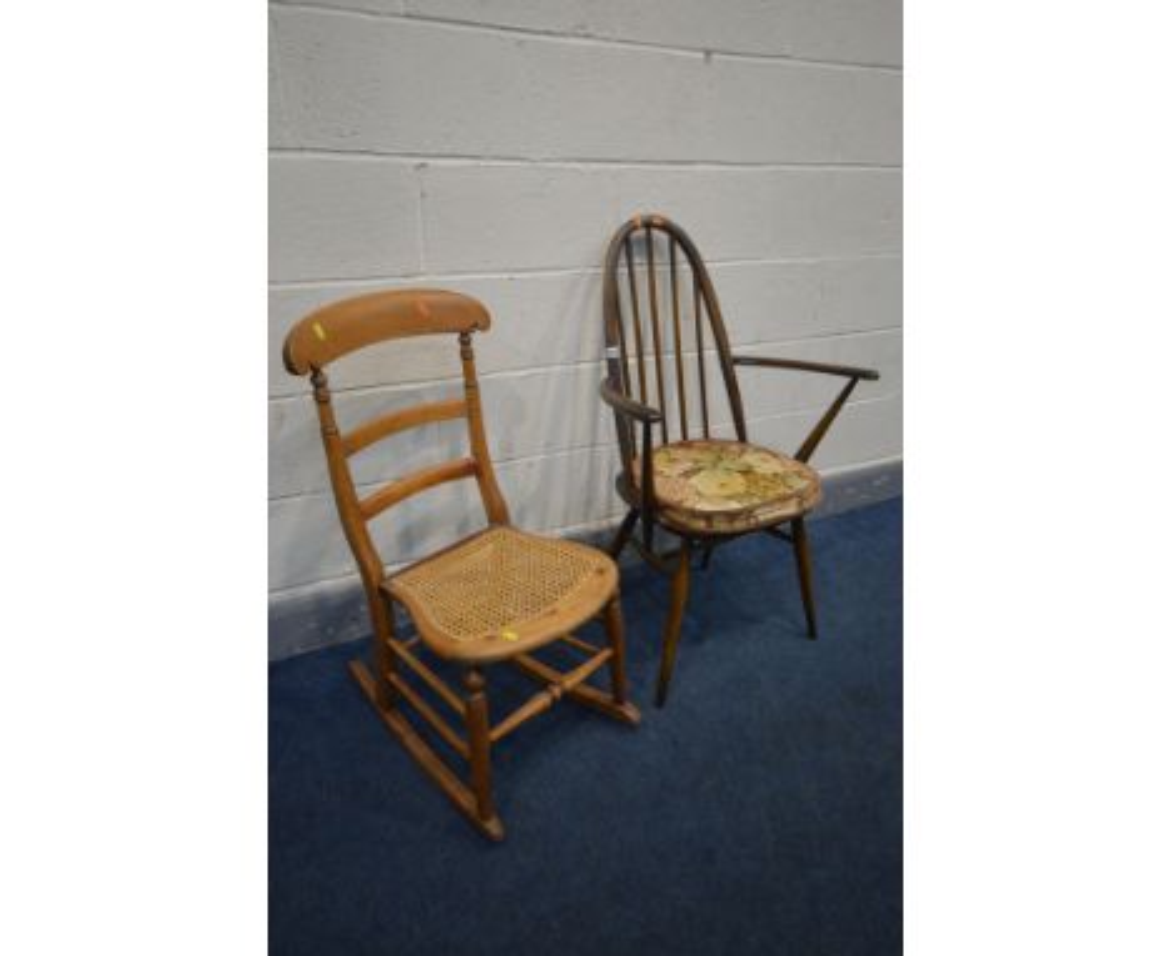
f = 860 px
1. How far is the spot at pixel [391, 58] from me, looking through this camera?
The estimated depth of the spot at pixel [391, 58] from the camera is 1.78 m.
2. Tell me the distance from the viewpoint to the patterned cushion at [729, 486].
The distance between the camera and the patterned cushion at [729, 486] comes out to 1.92 m.
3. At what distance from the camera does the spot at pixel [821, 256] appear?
Seen from the camera, the spot at pixel [821, 256] lies at a depth of 2.50 m.
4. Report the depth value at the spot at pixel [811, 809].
The distance between the camera and the spot at pixel [811, 809] comes out to 1.70 m.
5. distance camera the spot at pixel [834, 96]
Measured from the camera, the spot at pixel [834, 96] is 2.34 m away.
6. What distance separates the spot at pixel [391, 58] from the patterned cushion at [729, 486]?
The estimated distance from the patterned cushion at [729, 486] to the spot at pixel [391, 58] is 1.15 m.
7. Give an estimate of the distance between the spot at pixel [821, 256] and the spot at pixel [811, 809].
The straight-line distance between the spot at pixel [821, 256] and the spot at pixel [811, 809] is 1.55 m.
